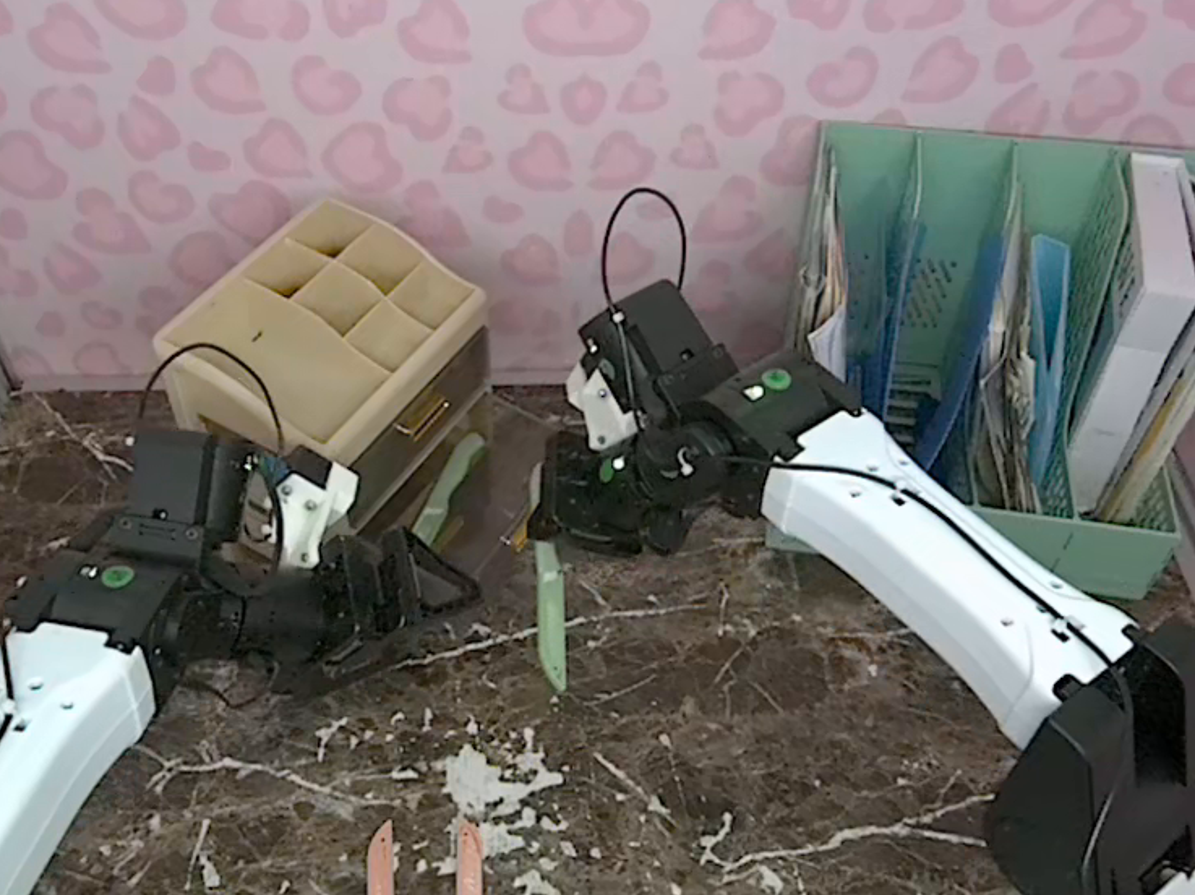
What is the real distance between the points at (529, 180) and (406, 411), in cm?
31.3
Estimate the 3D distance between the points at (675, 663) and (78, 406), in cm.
65.4
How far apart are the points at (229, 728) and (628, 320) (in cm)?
51.3
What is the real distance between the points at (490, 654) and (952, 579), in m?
0.53
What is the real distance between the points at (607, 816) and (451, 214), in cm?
55.9
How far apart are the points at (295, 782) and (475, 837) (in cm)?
15.0
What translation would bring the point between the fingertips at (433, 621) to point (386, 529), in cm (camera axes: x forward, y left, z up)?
-7.1, 2.3, 6.3
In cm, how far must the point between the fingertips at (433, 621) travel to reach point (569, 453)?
14.2
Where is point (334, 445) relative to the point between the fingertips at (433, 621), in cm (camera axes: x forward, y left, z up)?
5.2, 7.3, 11.7
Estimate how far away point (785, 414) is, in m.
0.64
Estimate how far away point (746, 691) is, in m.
1.01
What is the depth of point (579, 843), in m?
0.92
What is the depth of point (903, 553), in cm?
57.7
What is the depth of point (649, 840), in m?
0.93
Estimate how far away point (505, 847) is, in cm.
92.3
